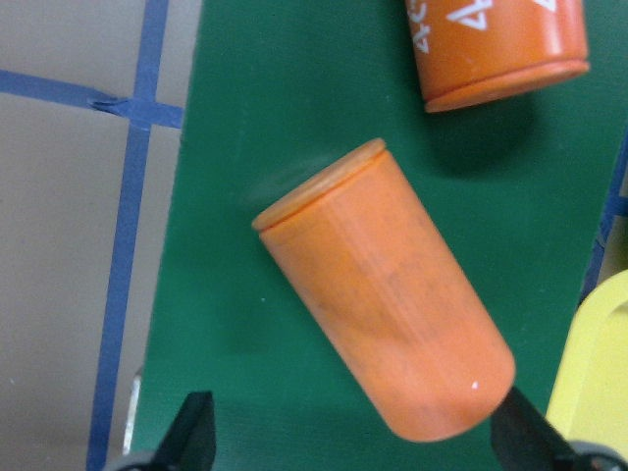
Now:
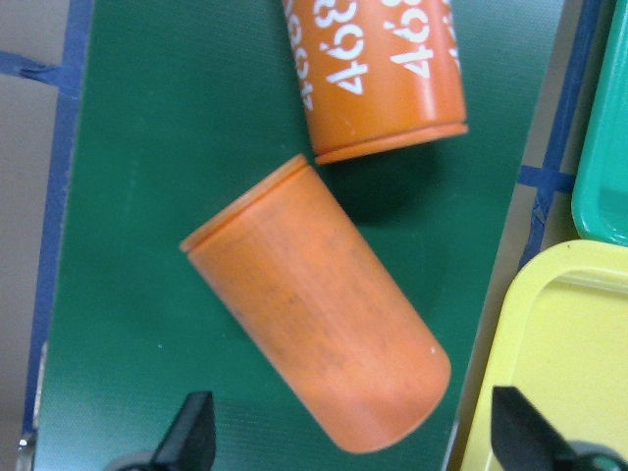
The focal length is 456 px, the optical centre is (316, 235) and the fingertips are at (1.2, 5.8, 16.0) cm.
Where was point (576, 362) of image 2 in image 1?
out of view
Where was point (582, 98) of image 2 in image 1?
out of view
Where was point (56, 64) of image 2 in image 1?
[127, 96]
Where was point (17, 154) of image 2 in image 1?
[88, 184]
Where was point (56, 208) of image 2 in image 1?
[125, 235]
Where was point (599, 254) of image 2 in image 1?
out of view
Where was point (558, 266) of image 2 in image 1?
[624, 292]
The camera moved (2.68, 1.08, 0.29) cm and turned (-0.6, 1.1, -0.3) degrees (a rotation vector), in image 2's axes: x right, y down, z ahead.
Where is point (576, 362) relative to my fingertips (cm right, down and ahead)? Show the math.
Same point in image 1: out of view, so can't triangulate
Estimated depth ≈ 24.9 cm
Right of the camera = (x - centre x) * depth / focal length = (576 - 316) * 24.9 / 456 = 14.2 cm
Down from the camera = (y - centre y) * depth / focal length = (362 - 235) * 24.9 / 456 = 6.9 cm
From the fingertips = (right, down, depth) - fingertips = (14.2, 6.9, 24.9) - (1.2, 5.8, 16.0) = (13.0, 1.1, 8.9) cm
Would closing now pinch that exact spot? no
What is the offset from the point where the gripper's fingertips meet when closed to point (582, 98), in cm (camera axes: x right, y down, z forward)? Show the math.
Same point in image 1: out of view, so can't triangulate
Estimated depth ≈ 22.7 cm
Right of the camera = (x - centre x) * depth / focal length = (582 - 316) * 22.7 / 456 = 13.2 cm
Down from the camera = (y - centre y) * depth / focal length = (98 - 235) * 22.7 / 456 = -6.8 cm
From the fingertips = (right, down, depth) - fingertips = (13.2, -6.8, 22.7) - (1.2, 5.8, 16.0) = (12.0, -12.6, 6.7) cm
Would closing now pinch that exact spot? no
